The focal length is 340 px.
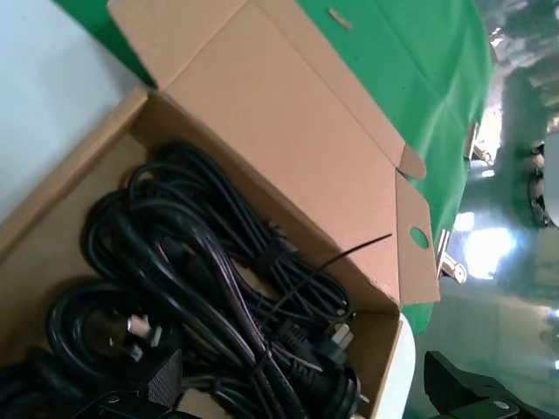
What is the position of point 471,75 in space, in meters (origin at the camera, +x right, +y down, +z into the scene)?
(0.316, -0.227, 0.564)

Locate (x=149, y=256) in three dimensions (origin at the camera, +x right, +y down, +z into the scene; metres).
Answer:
(-0.069, 0.023, 0.180)

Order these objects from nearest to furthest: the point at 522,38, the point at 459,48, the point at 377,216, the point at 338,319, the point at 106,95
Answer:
the point at 106,95 → the point at 338,319 → the point at 377,216 → the point at 459,48 → the point at 522,38

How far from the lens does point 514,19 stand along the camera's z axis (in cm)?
315.8

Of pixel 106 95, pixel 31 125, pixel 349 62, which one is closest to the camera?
pixel 31 125

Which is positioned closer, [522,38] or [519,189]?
[519,189]

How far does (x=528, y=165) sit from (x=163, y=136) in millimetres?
3670

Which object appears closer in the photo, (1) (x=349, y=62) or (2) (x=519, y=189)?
(1) (x=349, y=62)

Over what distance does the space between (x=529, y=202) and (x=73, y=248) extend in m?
3.64

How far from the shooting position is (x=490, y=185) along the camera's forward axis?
8.579ft

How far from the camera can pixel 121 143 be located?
0.21 meters

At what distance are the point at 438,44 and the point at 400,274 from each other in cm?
39.9

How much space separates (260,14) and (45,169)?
211 mm

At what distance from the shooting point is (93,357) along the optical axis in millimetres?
172

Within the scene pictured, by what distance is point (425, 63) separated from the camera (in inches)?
18.86

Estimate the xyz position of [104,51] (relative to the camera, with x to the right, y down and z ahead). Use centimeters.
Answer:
(-11.2, -10.1, 21.4)

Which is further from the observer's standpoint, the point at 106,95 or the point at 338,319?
the point at 338,319

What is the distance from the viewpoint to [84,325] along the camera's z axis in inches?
6.97

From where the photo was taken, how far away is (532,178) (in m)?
3.04

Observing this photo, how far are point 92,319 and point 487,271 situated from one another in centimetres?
283.4

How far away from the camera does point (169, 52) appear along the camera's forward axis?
0.653 feet

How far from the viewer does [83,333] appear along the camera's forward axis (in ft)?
0.57

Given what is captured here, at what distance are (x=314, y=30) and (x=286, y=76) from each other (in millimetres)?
91
